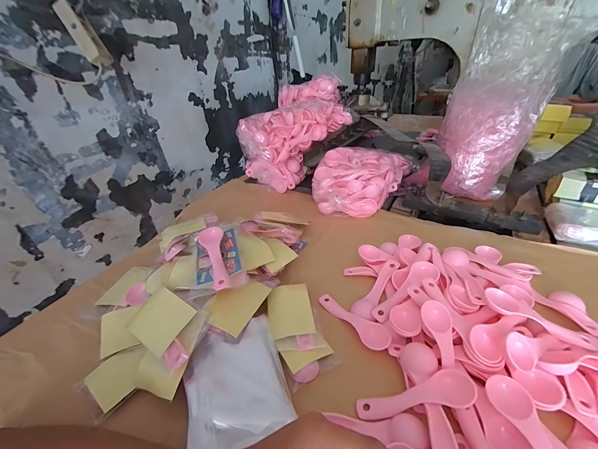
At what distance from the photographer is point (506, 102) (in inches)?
19.97

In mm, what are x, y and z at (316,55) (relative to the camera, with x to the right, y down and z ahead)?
(107, -1055, 1635)

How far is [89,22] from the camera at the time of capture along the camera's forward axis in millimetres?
690

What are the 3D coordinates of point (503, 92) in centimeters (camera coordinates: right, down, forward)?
(39.9, -25.7, 51.2)

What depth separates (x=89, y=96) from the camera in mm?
742

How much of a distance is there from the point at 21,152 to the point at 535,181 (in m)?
1.194

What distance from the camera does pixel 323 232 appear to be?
0.517m

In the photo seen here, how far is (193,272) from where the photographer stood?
35.1 cm

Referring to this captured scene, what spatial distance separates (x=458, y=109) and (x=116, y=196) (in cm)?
104.0

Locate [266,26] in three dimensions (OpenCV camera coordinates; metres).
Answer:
(-0.156, -0.939, 1.240)

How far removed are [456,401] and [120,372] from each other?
0.380 m

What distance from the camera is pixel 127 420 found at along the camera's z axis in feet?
0.883

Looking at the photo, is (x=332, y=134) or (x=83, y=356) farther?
(x=332, y=134)

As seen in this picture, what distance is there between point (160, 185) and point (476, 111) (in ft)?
3.383

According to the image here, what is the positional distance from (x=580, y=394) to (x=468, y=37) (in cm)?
68.1

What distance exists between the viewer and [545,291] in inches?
14.60

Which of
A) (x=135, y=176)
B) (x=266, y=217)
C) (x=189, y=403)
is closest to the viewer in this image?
(x=189, y=403)

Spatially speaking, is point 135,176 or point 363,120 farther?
point 135,176

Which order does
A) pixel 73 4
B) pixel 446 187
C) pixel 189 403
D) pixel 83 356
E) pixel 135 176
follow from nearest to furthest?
pixel 189 403
pixel 83 356
pixel 446 187
pixel 73 4
pixel 135 176

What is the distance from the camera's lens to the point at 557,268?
0.396 meters

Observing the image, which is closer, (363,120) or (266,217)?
(266,217)

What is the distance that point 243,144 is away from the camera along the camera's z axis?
0.641 meters

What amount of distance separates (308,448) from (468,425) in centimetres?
17.3
